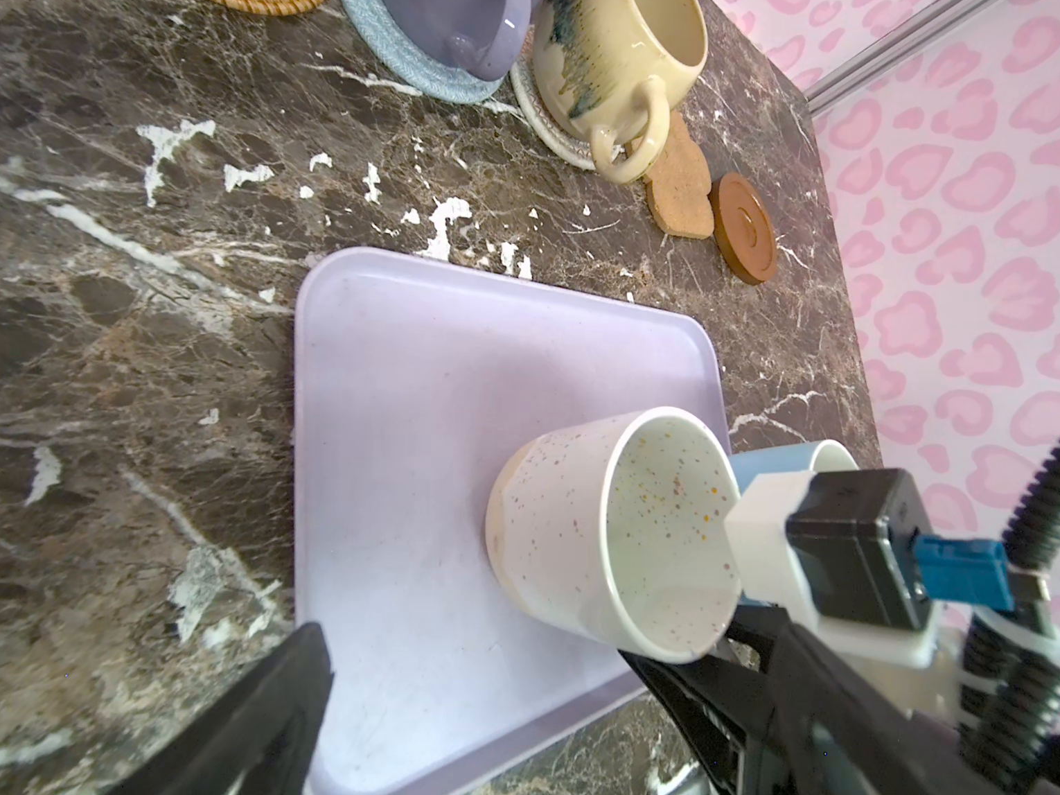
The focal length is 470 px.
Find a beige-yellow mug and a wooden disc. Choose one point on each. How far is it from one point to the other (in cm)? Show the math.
Beige-yellow mug: pixel (621, 30), depth ≈ 25.4 cm
Wooden disc: pixel (746, 238), depth ≈ 47.3 cm
Difference in the image plane ≈ 16.7 cm
Depth difference = 47.3 − 25.4 = 21.9 cm
Total distance = √(difference in the image plane² + depth difference²) = √(16.7² + 21.9²) = 27.5 cm
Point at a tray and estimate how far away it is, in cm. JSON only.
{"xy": [446, 360], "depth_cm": 24.0}
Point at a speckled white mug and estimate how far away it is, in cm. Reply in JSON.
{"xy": [594, 553], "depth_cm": 18.4}
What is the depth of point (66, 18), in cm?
17.4
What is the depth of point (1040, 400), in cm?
56.4
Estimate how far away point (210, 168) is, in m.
0.194
